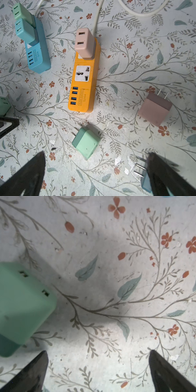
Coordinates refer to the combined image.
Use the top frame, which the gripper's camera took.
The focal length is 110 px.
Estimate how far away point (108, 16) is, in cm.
28.0
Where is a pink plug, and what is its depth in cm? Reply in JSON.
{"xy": [84, 44], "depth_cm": 20.0}
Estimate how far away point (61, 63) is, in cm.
30.1
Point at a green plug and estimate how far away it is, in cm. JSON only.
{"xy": [86, 144], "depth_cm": 21.8}
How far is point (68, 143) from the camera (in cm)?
25.7
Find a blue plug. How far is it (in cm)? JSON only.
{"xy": [143, 179], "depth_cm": 18.2}
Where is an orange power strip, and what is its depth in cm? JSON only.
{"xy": [84, 76], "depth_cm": 23.9}
